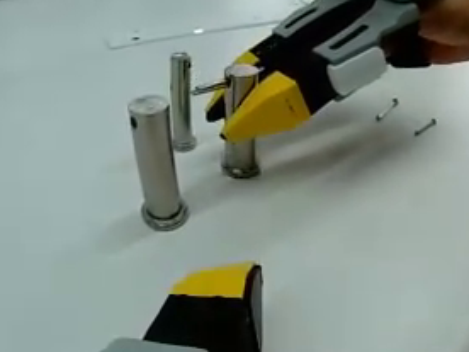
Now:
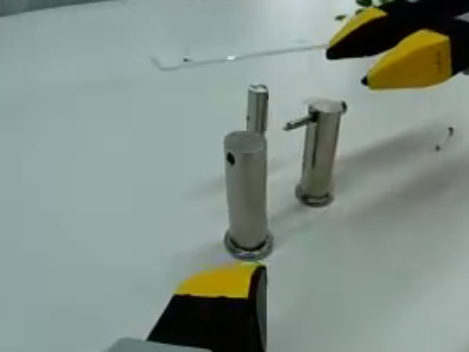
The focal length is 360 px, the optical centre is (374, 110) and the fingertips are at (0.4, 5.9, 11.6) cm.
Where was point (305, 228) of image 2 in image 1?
[230, 200]
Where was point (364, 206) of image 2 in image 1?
[296, 179]
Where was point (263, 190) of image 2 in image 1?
[170, 155]
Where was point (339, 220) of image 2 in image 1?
[269, 192]
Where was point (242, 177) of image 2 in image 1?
[148, 143]
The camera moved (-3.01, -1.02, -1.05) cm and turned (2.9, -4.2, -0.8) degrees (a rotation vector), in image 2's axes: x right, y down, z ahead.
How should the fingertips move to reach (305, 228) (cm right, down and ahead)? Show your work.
In image 1: (230, 200)
Lens distortion: too large to triangulate
Estimated depth ~ 19.9 cm
Right of the camera ~ -4.0 cm
Down from the camera ~ 6.9 cm
From the fingertips = (right, down, depth) - fingertips = (-4.0, 6.9, 19.9) - (0.4, 5.9, 11.6) = (-4.4, 1.0, 8.3) cm
If I closed now, would that point be between the fingertips? no
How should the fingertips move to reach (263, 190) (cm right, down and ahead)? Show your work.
In image 1: (170, 155)
Lens distortion: too large to triangulate
Estimated depth ~ 16.3 cm
Right of the camera ~ -5.3 cm
Down from the camera ~ 3.8 cm
From the fingertips = (right, down, depth) - fingertips = (-5.3, 3.8, 16.3) - (0.4, 5.9, 11.6) = (-5.7, -2.1, 4.7) cm
If I closed now, would that point be between the fingertips? no
